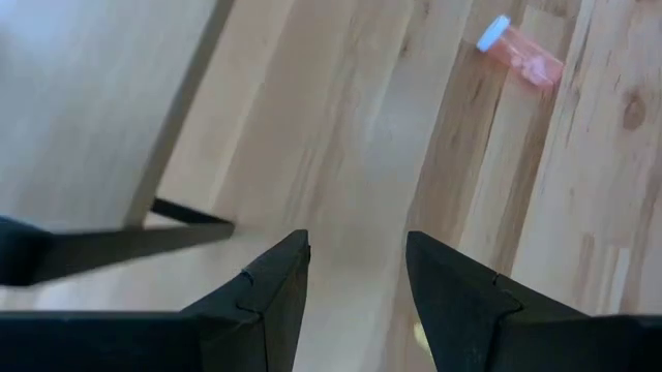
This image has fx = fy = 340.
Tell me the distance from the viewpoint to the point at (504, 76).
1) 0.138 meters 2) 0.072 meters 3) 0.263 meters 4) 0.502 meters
3
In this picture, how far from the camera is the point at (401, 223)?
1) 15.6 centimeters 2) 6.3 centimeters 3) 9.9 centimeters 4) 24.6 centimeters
4
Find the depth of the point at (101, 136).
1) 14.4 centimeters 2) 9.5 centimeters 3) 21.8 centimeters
2
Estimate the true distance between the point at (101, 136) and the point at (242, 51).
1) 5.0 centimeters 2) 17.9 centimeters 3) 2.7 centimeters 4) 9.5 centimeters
2
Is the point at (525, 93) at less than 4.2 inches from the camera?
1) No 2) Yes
1
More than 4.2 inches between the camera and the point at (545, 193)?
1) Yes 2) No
1
